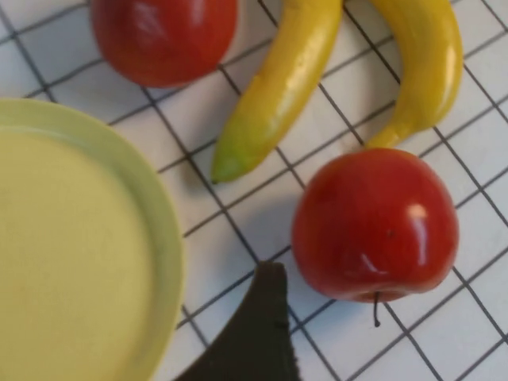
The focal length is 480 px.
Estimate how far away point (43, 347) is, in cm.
25.0
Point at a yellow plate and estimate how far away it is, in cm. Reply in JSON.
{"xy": [92, 262], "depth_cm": 26.6}
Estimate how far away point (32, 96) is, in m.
0.288
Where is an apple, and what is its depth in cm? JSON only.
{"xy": [375, 238], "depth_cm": 20.3}
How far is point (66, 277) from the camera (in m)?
0.263
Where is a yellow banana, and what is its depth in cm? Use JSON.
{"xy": [274, 99], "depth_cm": 25.7}
